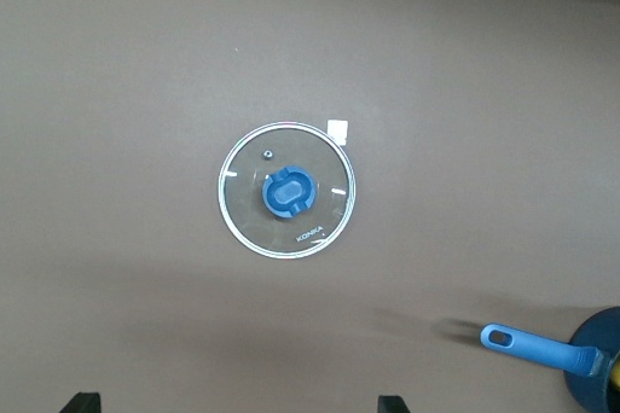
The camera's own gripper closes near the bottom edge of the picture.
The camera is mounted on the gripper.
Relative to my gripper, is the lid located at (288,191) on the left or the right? right
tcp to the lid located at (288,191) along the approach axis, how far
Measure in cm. 38 cm
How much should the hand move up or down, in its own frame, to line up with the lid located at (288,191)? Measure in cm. 7 cm up
